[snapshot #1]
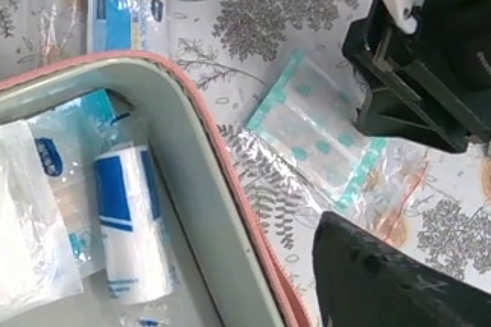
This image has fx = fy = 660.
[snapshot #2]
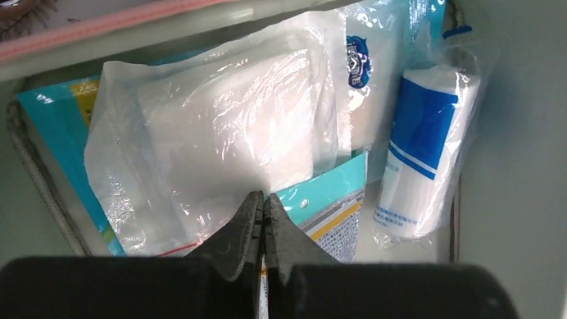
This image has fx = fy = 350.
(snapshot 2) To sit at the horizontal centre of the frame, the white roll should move left.
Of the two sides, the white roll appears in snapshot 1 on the left.
